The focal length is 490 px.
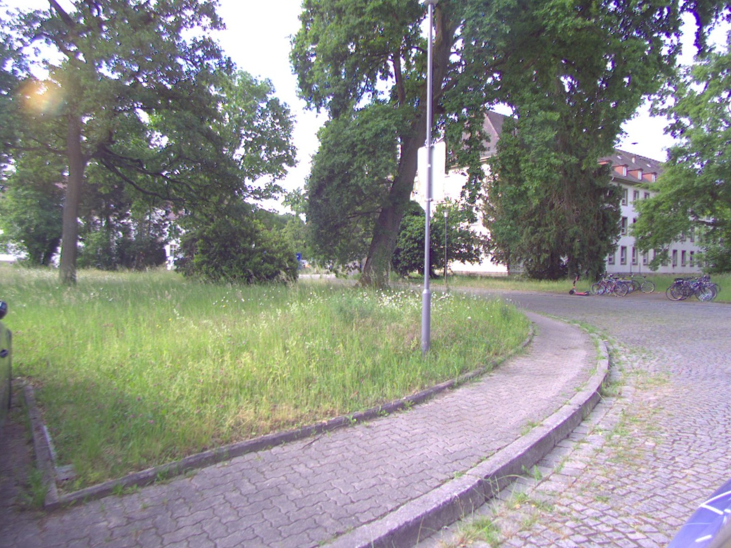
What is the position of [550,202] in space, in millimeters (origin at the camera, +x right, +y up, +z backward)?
(14195, 5356, -39032)

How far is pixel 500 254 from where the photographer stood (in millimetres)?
37380

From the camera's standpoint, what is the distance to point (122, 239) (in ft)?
128

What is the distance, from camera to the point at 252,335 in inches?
247

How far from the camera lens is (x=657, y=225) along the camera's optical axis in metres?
47.4

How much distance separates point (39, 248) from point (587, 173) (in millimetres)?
42479

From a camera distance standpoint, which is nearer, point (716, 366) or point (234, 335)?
point (234, 335)

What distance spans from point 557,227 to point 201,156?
77.8 feet

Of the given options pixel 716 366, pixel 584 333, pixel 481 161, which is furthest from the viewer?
pixel 481 161

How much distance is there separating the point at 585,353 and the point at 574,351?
0.68 feet

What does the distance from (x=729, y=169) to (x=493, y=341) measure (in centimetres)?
4077

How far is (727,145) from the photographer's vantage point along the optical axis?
130 ft

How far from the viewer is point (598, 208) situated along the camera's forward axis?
33.7 meters

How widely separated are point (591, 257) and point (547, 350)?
27.4 m

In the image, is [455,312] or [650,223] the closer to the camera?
[455,312]

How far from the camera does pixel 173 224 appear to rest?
1626 inches

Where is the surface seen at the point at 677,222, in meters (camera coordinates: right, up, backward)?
(24.93, 4.06, -41.57)

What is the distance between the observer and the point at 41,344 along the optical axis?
5940 mm

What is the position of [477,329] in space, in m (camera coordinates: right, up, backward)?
(1.83, -0.88, -8.31)

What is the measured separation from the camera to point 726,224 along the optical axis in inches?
1705

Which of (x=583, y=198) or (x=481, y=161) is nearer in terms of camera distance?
(x=481, y=161)

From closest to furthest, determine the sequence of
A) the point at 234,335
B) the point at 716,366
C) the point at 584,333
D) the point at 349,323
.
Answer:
the point at 234,335 < the point at 349,323 < the point at 716,366 < the point at 584,333

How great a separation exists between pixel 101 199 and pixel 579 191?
36859 millimetres
